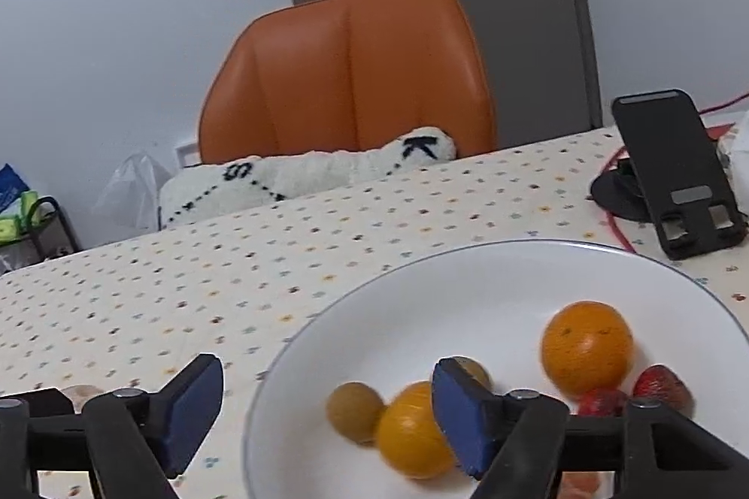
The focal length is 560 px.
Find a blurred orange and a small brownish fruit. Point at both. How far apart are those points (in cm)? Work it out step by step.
Blurred orange: pixel (413, 431), depth ≈ 19.7 cm
Small brownish fruit: pixel (356, 410), depth ≈ 23.1 cm
Offset in the image plane ≈ 2.0 cm
Depth offset = 23.1 - 19.7 = 3.4 cm
Distance = √(offset in the image plane² + depth offset²) = √(2.0² + 3.4²) = 3.9 cm
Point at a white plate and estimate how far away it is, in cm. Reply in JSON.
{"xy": [707, 297], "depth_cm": 20.2}
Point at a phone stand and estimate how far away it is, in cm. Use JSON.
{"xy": [672, 189], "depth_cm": 30.4}
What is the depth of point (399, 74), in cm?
76.1
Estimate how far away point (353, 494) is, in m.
0.213
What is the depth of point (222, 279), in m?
0.429
